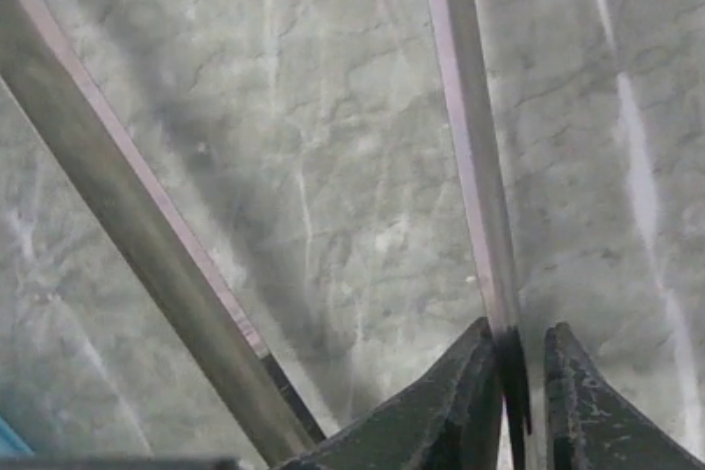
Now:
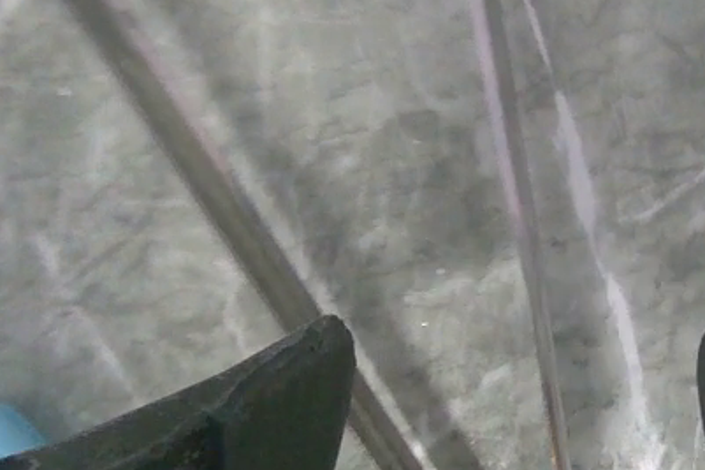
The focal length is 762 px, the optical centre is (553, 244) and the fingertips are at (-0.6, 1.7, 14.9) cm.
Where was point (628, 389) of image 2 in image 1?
[683, 425]
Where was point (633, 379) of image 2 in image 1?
[690, 414]
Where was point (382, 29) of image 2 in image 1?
out of view
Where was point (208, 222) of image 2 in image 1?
[199, 208]
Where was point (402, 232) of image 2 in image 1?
[427, 231]
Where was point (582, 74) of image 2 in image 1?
[652, 54]
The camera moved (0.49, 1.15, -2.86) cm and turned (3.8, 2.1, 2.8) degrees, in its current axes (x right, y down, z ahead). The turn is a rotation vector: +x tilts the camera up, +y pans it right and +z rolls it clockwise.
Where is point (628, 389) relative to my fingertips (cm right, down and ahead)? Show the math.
In image 1: (683, 425)
Lens distortion: small
With the camera's turn undone = (683, 425) rotated by (-3.8, -2.1, -2.8) degrees = (667, 472)
Parallax in y = 472 − 389 = 83 px
Pixels from centre = 472 − 244 = 228 px
Depth = (focal length × move down − pixels from centre × move ahead) ÷ parallax = (762 × 1.15 − 228 × (-2.86)) ÷ 83 = (876.3 − (-652.08)) ÷ 83 = 1528.38 ÷ 83 = 18.4 cm
Right of the camera = (x − centre x) × depth ÷ focal length = (628 − 553) × 18.4 ÷ 762 = 1.8 cm
Down from the camera = (y − centre y) × depth ÷ focal length = (389 − 244) × 18.4 ÷ 762 = 3.5 cm
Offset = (right, down, depth) − fingertips = (1.8, 3.5, 18.4) − (-0.6, 1.7, 14.9) = (2.4, 1.8, 3.5) cm
If I closed now, would that point be between the fingertips? no
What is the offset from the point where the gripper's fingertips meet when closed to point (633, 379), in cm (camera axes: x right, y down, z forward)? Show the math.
In image 1: (690, 414)
Lens distortion: small
With the camera's turn undone = (690, 414) rotated by (-3.8, -2.1, -2.8) degrees = (673, 460)
Parallax in y = 460 − 379 = 81 px
Pixels from centre = 460 − 244 = 216 px
Depth = (focal length × move down − pixels from centre × move ahead) ÷ parallax = (762 × 1.15 − 216 × (-2.86)) ÷ 81 = (876.3 − (-617.76)) ÷ 81 = 1494.06 ÷ 81 = 18.4 cm
Right of the camera = (x − centre x) × depth ÷ focal length = (633 − 553) × 18.4 ÷ 762 = 1.9 cm
Down from the camera = (y − centre y) × depth ÷ focal length = (379 − 244) × 18.4 ÷ 762 = 3.3 cm
Offset = (right, down, depth) − fingertips = (1.9, 3.3, 18.4) − (-0.6, 1.7, 14.9) = (2.5, 1.6, 3.5) cm
If I closed now, would that point be between the fingertips? no
